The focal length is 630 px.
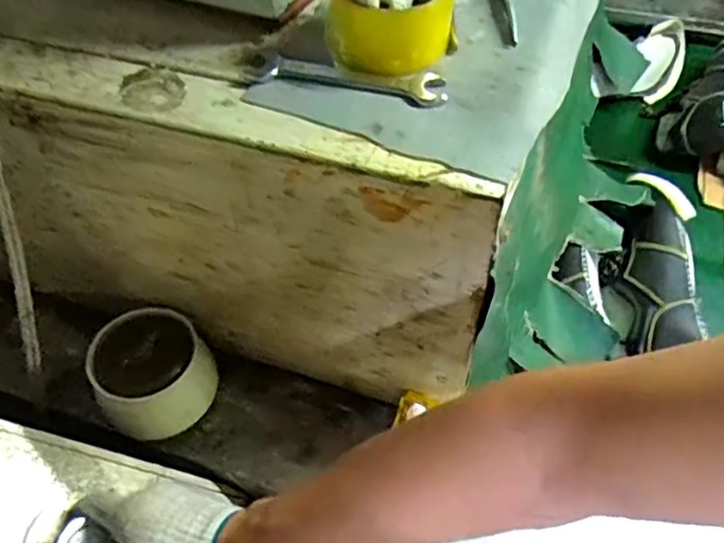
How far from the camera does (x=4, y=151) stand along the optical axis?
543mm

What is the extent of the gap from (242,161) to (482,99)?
0.179 m

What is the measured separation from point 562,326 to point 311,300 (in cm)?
31.0

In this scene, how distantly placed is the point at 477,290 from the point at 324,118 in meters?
0.169

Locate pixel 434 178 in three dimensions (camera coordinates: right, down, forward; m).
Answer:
(0.047, -0.060, 0.404)

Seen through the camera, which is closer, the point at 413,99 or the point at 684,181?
the point at 413,99

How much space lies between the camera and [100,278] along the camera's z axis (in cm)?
67.9

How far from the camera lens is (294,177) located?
0.443 metres

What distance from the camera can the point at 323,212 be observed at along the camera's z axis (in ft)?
1.503

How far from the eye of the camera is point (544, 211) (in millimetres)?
646

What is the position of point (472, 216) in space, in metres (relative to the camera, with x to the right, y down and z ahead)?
(0.073, -0.036, 0.412)

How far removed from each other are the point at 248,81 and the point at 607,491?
0.362 meters

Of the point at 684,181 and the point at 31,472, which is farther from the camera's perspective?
the point at 684,181

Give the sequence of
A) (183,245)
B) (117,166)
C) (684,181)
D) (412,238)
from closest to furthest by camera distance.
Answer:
(412,238) → (117,166) → (183,245) → (684,181)

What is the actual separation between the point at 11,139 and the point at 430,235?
0.363m

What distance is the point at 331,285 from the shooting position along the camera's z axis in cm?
53.0

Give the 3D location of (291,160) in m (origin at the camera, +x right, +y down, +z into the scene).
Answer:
(-0.049, -0.077, 0.431)

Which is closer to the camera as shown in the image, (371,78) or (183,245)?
(371,78)

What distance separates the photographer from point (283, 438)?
2.192 feet

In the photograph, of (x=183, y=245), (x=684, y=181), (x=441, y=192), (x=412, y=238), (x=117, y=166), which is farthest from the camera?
(x=684, y=181)

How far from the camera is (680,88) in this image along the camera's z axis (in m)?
0.994

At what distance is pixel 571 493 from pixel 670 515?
0.164 ft

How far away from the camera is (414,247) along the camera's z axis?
45.6 cm
